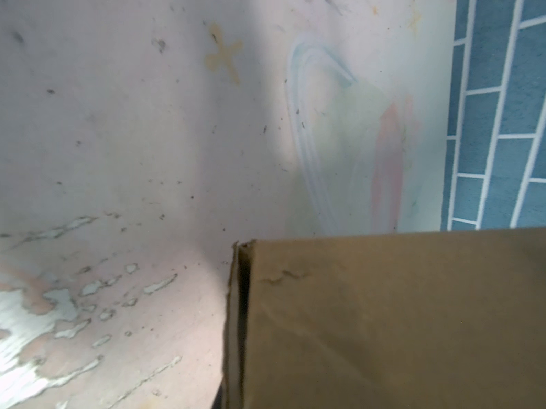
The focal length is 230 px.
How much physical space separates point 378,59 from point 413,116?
0.102 metres

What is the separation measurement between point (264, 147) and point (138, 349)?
0.394 feet

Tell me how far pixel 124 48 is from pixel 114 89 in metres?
0.015

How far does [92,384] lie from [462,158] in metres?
0.534

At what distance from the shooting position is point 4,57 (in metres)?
0.066

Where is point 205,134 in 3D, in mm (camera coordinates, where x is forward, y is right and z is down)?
(113, -34, -31)

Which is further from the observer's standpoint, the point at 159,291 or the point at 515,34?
the point at 515,34

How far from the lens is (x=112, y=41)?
84 mm

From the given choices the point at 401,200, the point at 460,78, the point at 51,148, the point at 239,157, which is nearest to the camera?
the point at 51,148

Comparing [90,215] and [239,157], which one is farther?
[239,157]

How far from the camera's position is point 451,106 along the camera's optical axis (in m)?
0.397

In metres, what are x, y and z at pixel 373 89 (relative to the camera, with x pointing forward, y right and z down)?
(0.216, 0.085, -0.091)

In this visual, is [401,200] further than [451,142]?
No

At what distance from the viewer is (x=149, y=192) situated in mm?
98

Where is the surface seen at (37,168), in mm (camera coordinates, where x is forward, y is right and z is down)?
(73, -80, -12)

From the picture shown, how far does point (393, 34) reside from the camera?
22.4 centimetres

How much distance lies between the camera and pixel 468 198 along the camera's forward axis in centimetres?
44.8

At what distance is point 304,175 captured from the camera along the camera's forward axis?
0.554ft

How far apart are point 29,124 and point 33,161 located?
0.011m

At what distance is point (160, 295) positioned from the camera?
0.107m

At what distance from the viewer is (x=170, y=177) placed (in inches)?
4.09

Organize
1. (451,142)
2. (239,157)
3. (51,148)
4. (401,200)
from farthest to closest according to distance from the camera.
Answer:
(451,142) → (401,200) → (239,157) → (51,148)

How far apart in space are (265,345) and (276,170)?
0.095 meters
